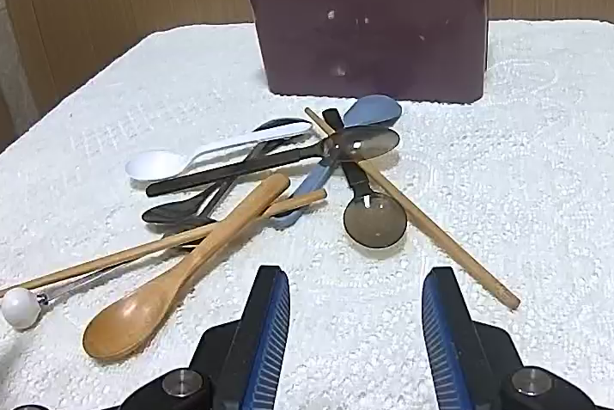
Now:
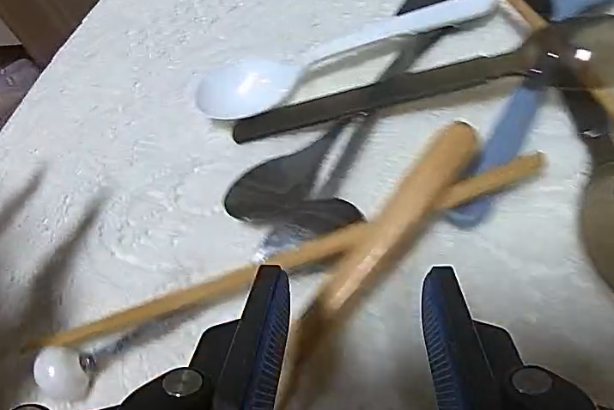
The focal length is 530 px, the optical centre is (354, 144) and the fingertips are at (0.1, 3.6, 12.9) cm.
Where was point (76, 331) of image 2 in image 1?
[36, 280]
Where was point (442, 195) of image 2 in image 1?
[264, 209]
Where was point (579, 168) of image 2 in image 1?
[346, 199]
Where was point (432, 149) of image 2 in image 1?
[262, 187]
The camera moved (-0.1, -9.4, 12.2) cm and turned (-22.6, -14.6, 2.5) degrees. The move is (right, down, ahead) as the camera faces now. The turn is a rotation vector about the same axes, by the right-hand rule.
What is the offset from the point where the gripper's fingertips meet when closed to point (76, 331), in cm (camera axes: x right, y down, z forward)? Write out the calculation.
Match in image 1: (36, 280)
Lens distortion: significant, but it mostly cancels in the depth
With the camera's turn undone = (36, 280) rotated by (22.6, 14.6, -2.5) degrees = (205, 73)
Disparity in y = 73 - 331 = -258 px
Pixels from centre = 73 - 144 = -71 px
Depth = (focal length * move down - pixels from centre * move ahead) / disparity = (530 * (-9.4) - (-71) * 12.2) / (-258) = (-4982 - (-866.2)) / (-258) = -4115.8 / (-258) = 16.0 cm
Right of the camera ~ -9.8 cm
Down from the camera ~ 6.5 cm
From the fingertips = (right, down, depth) - fingertips = (-9.8, 6.5, 16.0) - (0.1, 3.6, 12.9) = (-9.9, 2.9, 3.1) cm
Would the fingertips close on that exact spot? no
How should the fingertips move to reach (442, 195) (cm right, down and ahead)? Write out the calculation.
Match in image 1: (264, 209)
Lens distortion: small
With the camera's turn undone = (264, 209) rotated by (22.6, 14.6, -2.5) degrees = (399, -4)
Disparity in y = -4 - 195 = -199 px
Pixels from centre = -4 - 144 = -148 px
Depth = (focal length * move down - pixels from centre * move ahead) / disparity = (530 * (-9.4) - (-148) * 12.2) / (-199) = (-4982 - (-1805.6)) / (-199) = -3176.4 / (-199) = 16.0 cm
Right of the camera = (x - centre x) * depth / focal length = (442 - 354) * 16.0 / 530 = 2.7 cm
Down from the camera = (y - centre y) * depth / focal length = (195 - 144) * 16.0 / 530 = 1.5 cm
From the fingertips = (right, down, depth) - fingertips = (2.7, 1.5, 16.0) - (0.1, 3.6, 12.9) = (2.6, -2.1, 3.1) cm
Would the fingertips close on that exact spot? no
